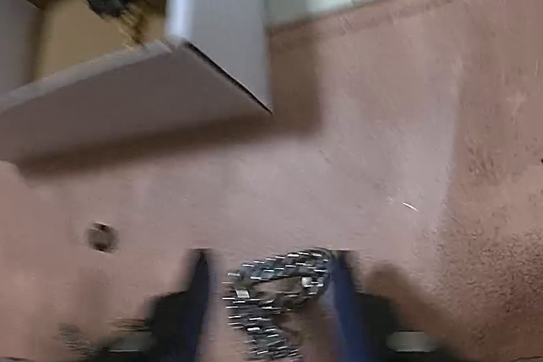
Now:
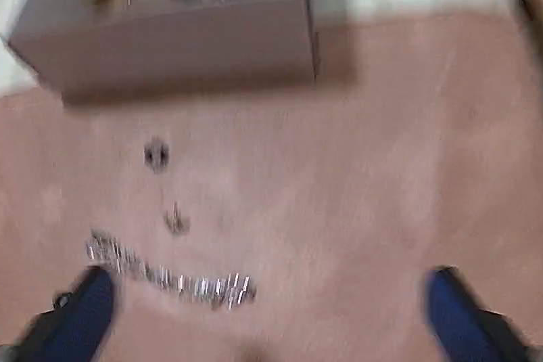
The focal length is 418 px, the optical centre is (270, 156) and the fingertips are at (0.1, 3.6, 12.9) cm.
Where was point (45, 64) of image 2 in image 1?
out of view
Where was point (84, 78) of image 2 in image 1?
[22, 150]
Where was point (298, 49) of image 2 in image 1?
[223, 95]
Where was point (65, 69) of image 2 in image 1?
out of view
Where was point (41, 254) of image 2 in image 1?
[25, 341]
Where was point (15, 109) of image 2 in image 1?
out of view
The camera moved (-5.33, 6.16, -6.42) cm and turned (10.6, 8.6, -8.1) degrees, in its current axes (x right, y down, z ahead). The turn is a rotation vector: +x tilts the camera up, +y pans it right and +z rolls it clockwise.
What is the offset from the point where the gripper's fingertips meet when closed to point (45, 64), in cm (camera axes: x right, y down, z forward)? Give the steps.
Same point in image 1: out of view, so can't triangulate
Depth by eye ~ 23.3 cm
Right of the camera ~ -14.3 cm
Down from the camera ~ -5.8 cm
Offset = (right, down, depth) - fingertips = (-14.3, -5.8, 23.3) - (0.1, 3.6, 12.9) = (-14.4, -9.4, 10.4) cm
Between the fingers? no
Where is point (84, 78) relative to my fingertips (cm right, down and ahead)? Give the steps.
Same point in image 1: (22, 150)
Lens distortion: too large to triangulate
Depth by eye ~ 24.9 cm
Right of the camera ~ -12.1 cm
Down from the camera ~ -5.0 cm
Offset = (right, down, depth) - fingertips = (-12.1, -5.0, 24.9) - (0.1, 3.6, 12.9) = (-12.2, -8.6, 12.0) cm
Between the fingers? no
